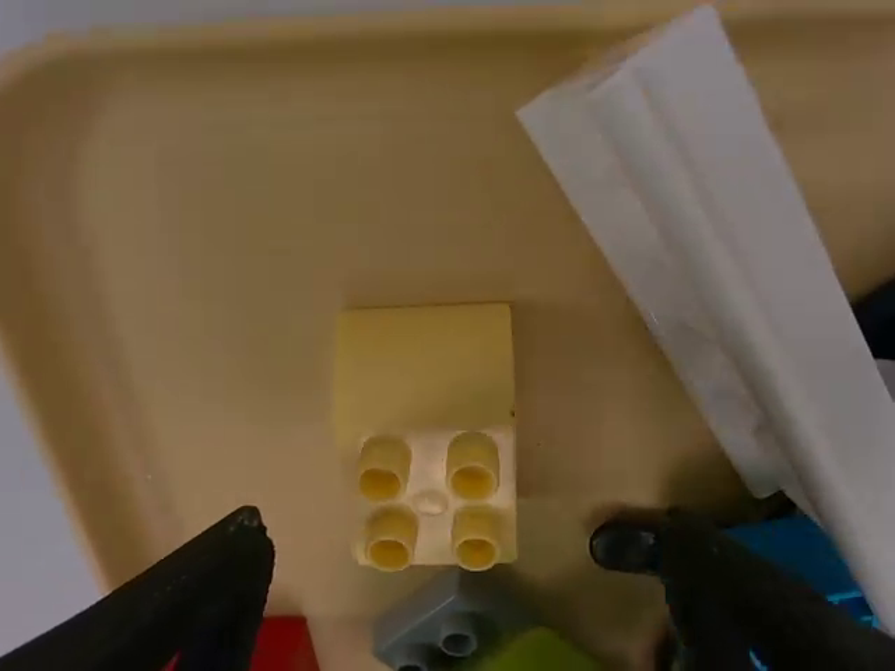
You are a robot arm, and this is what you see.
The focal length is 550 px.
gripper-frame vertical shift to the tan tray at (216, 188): up 2.1 inches
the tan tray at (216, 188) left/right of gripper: left
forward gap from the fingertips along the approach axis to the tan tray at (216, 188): 1.3 inches
